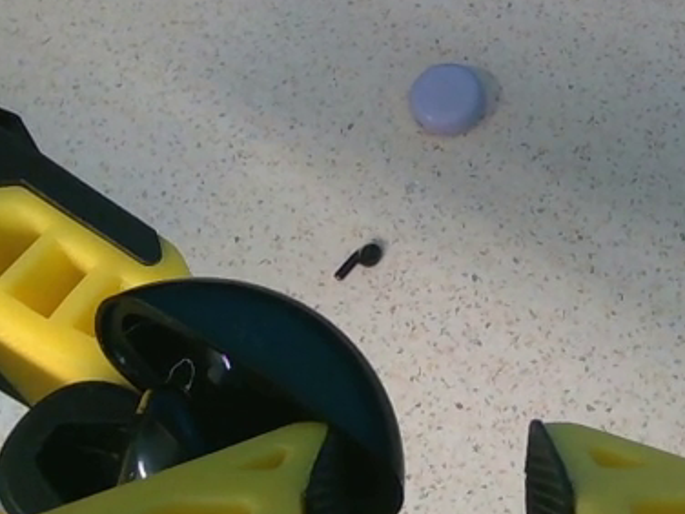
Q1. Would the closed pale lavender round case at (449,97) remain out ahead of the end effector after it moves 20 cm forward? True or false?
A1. true

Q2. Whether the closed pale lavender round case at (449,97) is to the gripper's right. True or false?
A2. true

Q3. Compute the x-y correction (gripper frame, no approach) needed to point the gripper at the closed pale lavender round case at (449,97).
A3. right 1.2 cm, down 7.6 cm

